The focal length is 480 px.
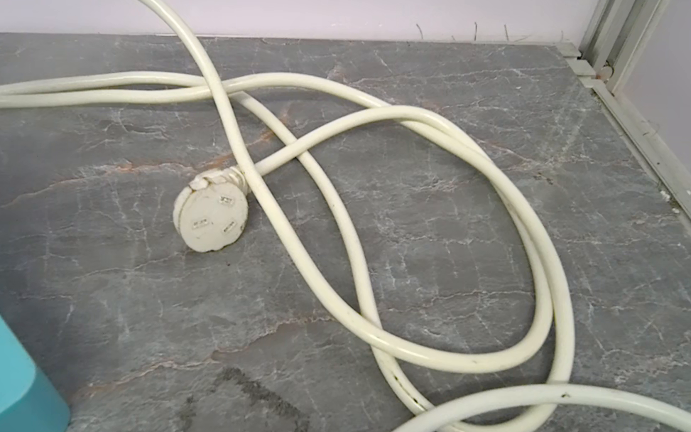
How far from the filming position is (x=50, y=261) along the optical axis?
0.218m

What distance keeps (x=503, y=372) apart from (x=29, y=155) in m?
0.274

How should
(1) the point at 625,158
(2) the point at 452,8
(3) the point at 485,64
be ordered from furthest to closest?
(2) the point at 452,8, (3) the point at 485,64, (1) the point at 625,158

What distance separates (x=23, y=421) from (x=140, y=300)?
69 millimetres

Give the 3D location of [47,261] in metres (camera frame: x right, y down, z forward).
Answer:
(-0.142, 0.021, 0.217)

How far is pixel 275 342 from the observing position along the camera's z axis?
0.198 meters

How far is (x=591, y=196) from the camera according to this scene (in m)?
0.285

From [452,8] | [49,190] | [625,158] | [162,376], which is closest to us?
[162,376]

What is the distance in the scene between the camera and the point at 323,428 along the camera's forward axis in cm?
17.3

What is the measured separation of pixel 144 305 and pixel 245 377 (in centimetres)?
5.9

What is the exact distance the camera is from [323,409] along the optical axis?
17.9 cm

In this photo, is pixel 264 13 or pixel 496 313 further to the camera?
pixel 264 13

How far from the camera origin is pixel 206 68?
0.258 meters

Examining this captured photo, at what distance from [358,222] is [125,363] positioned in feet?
0.424

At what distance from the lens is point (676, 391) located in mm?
200

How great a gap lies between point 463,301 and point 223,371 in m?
0.111

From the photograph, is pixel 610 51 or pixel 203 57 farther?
pixel 610 51

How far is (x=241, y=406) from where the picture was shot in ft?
0.580

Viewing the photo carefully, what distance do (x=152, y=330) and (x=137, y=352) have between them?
0.011 metres

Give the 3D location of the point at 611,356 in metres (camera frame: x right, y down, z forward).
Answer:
(0.113, 0.058, 0.209)

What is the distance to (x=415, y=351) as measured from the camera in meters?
0.181

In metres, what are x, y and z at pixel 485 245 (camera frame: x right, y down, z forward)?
(0.070, 0.016, 0.249)

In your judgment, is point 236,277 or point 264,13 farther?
point 264,13
